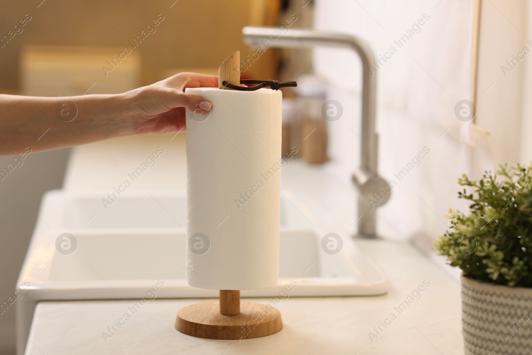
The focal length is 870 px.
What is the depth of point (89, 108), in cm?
109.9
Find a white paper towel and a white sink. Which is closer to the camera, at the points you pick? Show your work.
White paper towel: pixel (233, 190), depth ~ 95.6 cm
White sink: pixel (159, 251), depth ~ 136.3 cm
Comparison: 95.6 < 136.3
Answer: white paper towel
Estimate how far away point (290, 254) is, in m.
1.40
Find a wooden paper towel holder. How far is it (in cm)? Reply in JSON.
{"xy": [228, 304], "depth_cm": 102.1}
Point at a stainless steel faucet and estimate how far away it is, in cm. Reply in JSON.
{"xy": [368, 112], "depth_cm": 144.2}
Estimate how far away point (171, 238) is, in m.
1.35
